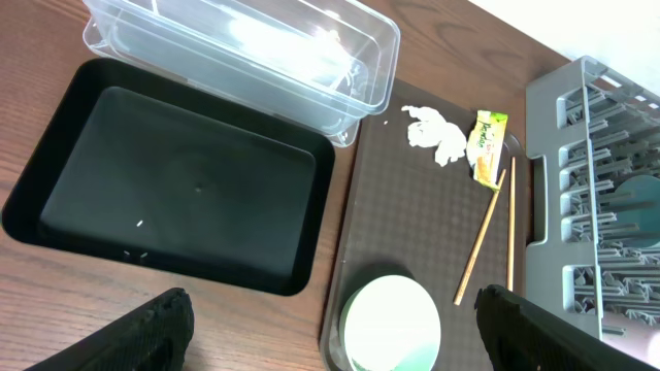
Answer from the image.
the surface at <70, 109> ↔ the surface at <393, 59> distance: 33.5 cm.
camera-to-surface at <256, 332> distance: 35.3 cm.
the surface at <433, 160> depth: 49.4 cm.
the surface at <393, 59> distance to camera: 38.1 cm.
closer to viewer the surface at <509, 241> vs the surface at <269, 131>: The surface at <269, 131>.
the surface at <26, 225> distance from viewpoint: 30.0 cm.
